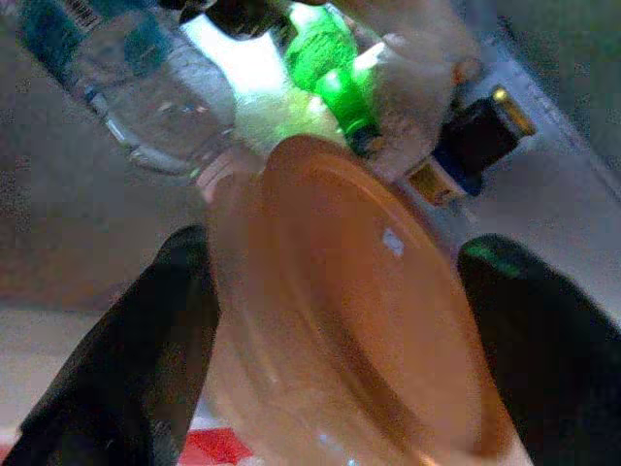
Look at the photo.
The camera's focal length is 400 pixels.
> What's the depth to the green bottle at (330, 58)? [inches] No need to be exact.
About 13 in.
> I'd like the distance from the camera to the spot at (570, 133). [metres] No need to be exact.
About 0.41 m from the camera.
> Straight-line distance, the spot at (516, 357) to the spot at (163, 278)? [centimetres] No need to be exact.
Roughly 7 cm in a straight line.
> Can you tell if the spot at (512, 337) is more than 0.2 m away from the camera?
No
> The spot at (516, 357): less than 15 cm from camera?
Yes
